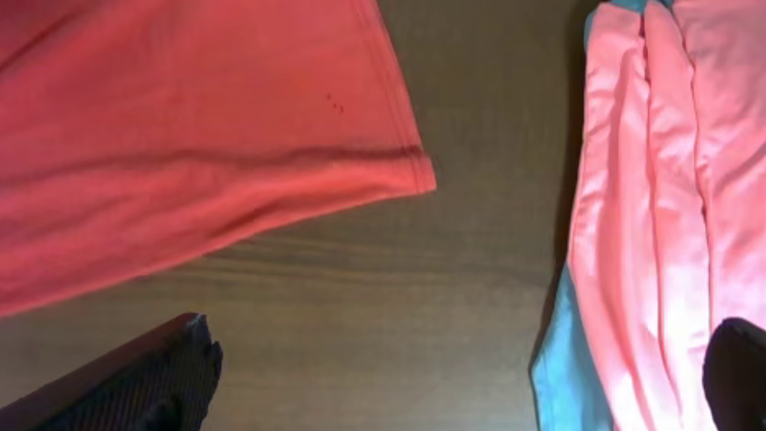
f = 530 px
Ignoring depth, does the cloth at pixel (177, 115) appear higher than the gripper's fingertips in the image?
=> yes
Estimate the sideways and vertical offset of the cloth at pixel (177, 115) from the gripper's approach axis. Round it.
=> 0.21m to the left and 0.07m down
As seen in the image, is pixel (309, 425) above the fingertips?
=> no
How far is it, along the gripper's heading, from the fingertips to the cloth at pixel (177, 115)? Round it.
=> around 0.29m
